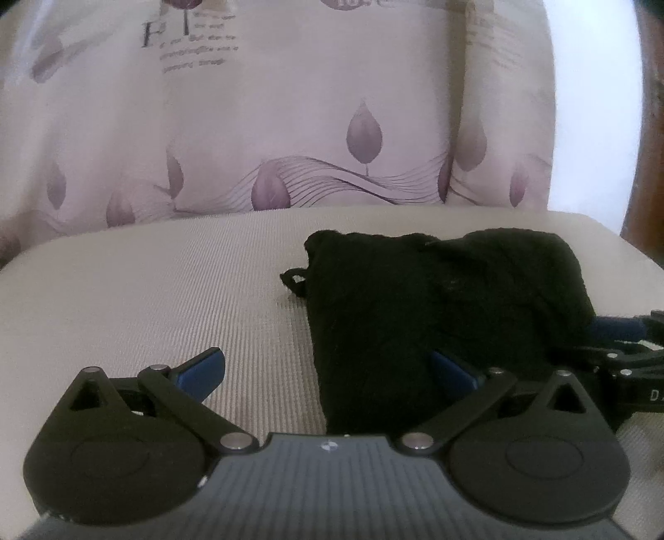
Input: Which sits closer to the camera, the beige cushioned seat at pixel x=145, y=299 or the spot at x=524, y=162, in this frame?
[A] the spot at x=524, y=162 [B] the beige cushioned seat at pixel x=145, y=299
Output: [B]
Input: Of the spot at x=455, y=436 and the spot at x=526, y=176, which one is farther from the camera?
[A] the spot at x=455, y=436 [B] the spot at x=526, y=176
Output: [B]
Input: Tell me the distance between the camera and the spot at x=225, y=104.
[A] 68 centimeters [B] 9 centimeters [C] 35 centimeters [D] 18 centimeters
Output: [C]
